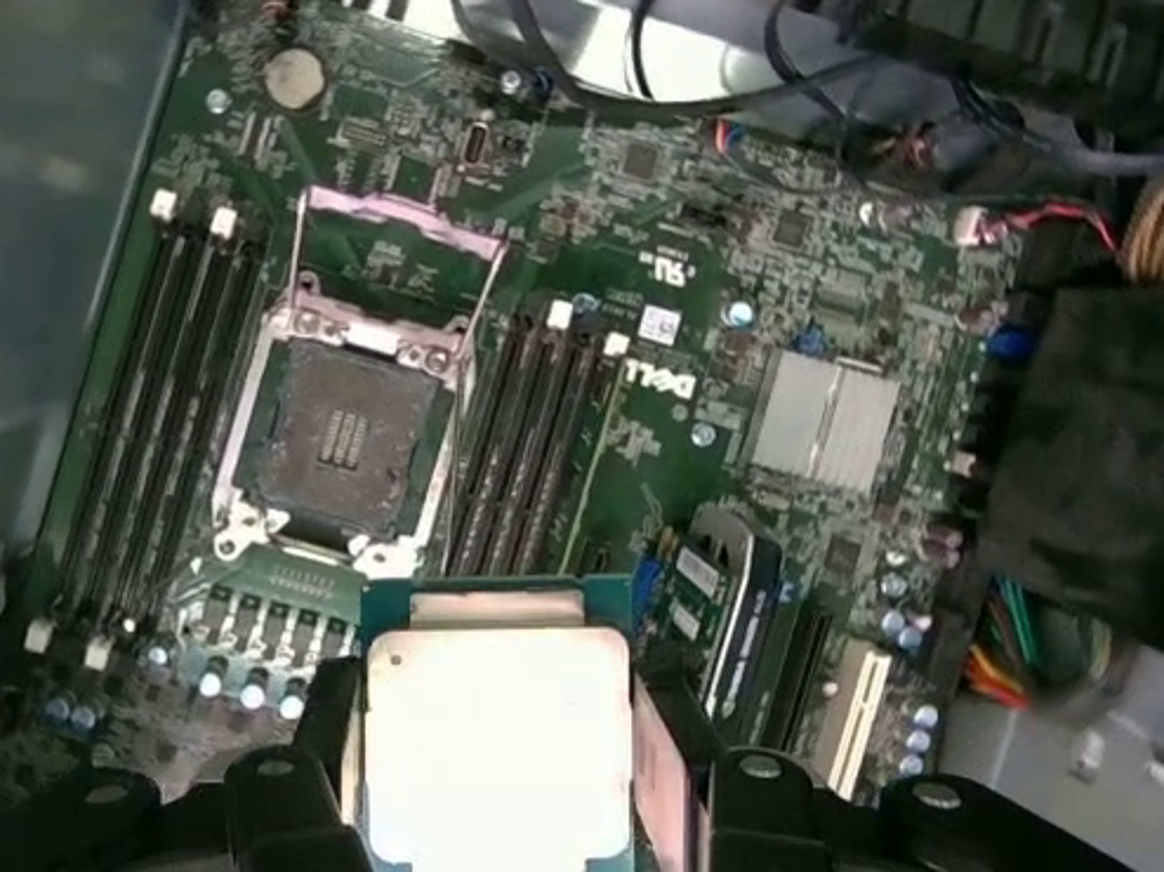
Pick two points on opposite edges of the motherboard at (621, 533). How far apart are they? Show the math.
True span: about 30.6 cm
Endpoints: (85, 386), (935, 620)
Span in pixels = sqrt((935 - 85)^2 + (620 - 386)^2) = 882 px
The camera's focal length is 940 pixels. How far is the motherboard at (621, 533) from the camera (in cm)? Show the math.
Distance from the camera = focal length * true span / span in pixels = 940 * 30.6 / 882 = 32.6 cm
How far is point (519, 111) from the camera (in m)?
0.33
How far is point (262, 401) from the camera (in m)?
0.32
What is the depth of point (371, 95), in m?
0.33
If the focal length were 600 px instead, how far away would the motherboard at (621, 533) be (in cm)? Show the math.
Distance from the camera = focal length * true span / span in pixels = 600 * 30.6 / 882 = 20.8 cm
